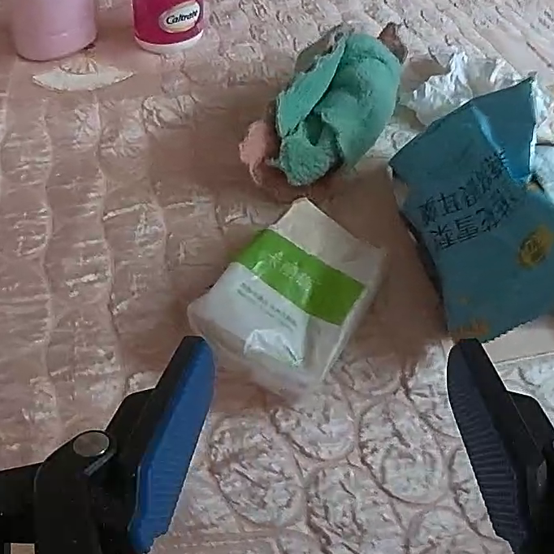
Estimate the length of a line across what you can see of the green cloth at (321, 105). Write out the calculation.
Real size ≈ 5.4 cm
Endpoints: (286, 88), (380, 134)
Size in pixels = √((380 - 286)² + (134 - 88)²) = 105 px
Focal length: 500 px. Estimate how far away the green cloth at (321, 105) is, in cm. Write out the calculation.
Distance from the camera = focal length · real size / size in pixels = 500 · 5.4 / 105 = 25.7 cm
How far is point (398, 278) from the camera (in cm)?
22.4
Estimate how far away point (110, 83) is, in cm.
28.0
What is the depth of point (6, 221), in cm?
20.5
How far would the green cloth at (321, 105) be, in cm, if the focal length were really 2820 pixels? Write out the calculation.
Distance from the camera = focal length · real size / size in pixels = 2820 · 5.4 / 105 = 145.0 cm
